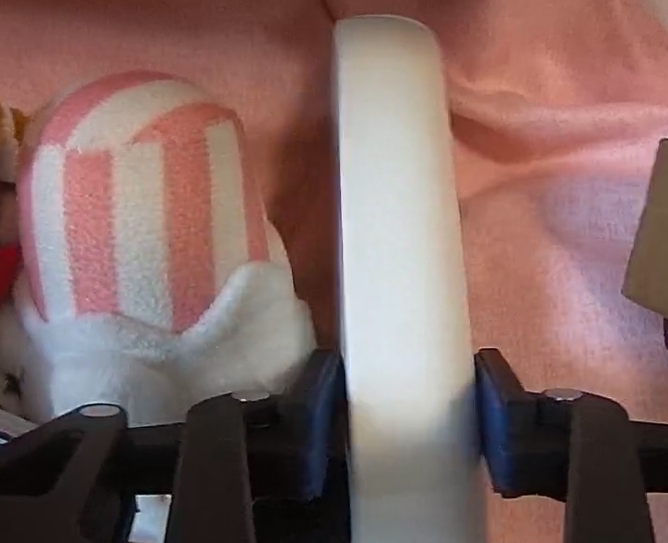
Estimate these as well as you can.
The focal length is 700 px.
The spot at (630, 497) has a depth from the camera of 7.1 centimetres.
The spot at (491, 46) has a depth from the camera of 21.0 centimetres.
The spot at (114, 447) has a depth from the camera of 8.8 centimetres.
The spot at (656, 300) has a depth from the camera of 15.6 centimetres.
The spot at (504, 115) has a depth from the camera of 21.3 centimetres.
The spot at (215, 114) has a depth from the camera of 13.4 centimetres.
Looking through the camera, the spot at (493, 372) is about 12.7 centimetres away.
